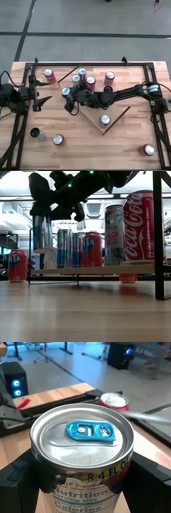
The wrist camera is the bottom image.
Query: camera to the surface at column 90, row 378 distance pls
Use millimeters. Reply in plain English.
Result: The surface at column 90, row 378 is at a depth of 2792 mm.
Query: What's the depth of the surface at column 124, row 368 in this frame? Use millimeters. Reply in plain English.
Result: The depth of the surface at column 124, row 368 is 3246 mm.
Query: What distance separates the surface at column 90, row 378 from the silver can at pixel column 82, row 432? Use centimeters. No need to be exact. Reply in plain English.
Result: The vector from the surface at column 90, row 378 to the silver can at pixel column 82, row 432 has a length of 285 cm.
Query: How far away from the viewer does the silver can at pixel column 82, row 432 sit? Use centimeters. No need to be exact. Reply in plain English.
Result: The silver can at pixel column 82, row 432 appears at a camera distance of 8 cm.
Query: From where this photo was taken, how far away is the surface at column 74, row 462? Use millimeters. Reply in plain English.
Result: The distance between the lens and the surface at column 74, row 462 is 68 mm.
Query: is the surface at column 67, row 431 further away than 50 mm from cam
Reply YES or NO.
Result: YES
